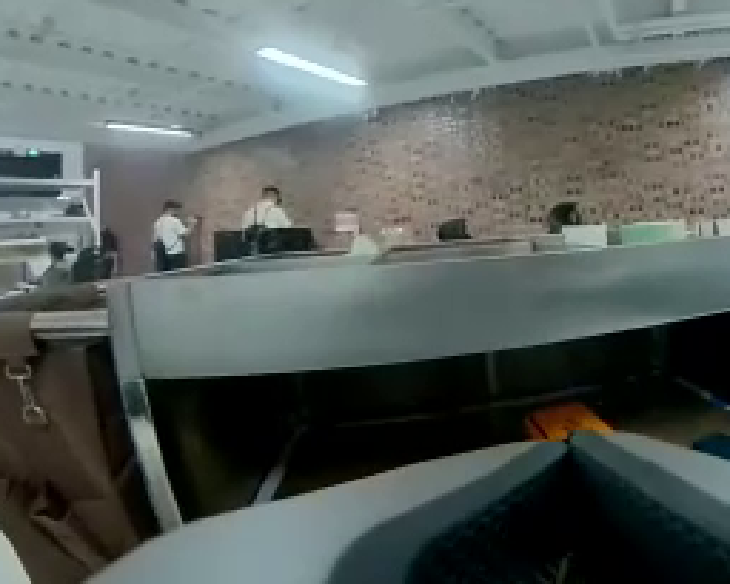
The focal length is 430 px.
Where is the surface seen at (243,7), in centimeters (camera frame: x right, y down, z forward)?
(-112.4, -215.8, 320.3)

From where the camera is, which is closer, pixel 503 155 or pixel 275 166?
pixel 503 155

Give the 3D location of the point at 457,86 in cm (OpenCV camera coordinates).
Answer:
(79.7, -202.5, 393.7)

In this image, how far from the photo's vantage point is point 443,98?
161.14 inches

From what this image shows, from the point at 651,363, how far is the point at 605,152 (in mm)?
3183

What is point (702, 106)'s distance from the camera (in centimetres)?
262.3

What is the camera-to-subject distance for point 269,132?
5513 mm

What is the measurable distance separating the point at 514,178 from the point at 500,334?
3.785 metres

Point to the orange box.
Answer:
[563,423]

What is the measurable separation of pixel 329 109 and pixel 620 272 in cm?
499.3

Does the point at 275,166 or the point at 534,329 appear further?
the point at 275,166

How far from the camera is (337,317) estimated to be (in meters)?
0.354

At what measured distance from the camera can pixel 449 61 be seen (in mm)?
3903

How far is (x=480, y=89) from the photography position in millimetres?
3842

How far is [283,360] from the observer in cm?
36.5

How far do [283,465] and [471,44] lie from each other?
3737 mm

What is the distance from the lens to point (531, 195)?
3677 mm

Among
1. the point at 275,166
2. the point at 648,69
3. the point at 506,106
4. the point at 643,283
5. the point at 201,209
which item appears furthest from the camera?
the point at 201,209
